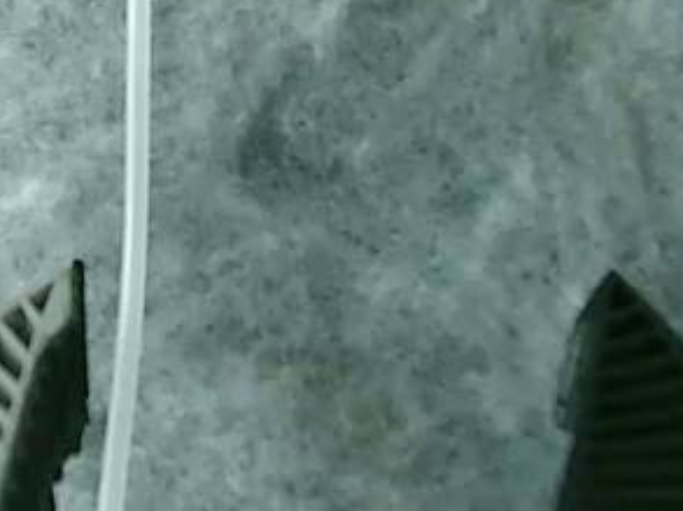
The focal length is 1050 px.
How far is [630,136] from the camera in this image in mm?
129

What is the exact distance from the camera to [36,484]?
0.318 ft

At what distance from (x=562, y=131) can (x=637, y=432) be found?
4.1cm

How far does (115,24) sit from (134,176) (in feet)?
0.064

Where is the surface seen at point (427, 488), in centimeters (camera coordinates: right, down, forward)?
(1.0, 2.8, 13.2)

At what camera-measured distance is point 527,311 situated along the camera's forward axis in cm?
13.0

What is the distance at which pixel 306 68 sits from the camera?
0.422 feet

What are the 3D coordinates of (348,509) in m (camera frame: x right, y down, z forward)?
(0.001, 0.031, 0.132)

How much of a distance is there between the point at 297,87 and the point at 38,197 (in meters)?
0.036

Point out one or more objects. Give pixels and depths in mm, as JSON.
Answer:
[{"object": "long thin dip tube", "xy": [138, 59], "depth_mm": 128}]

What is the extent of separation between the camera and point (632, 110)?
12.9cm

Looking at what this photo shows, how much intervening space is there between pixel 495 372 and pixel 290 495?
2.9cm

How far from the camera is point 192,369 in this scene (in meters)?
0.131

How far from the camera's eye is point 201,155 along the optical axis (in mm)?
129

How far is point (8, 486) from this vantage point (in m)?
0.090
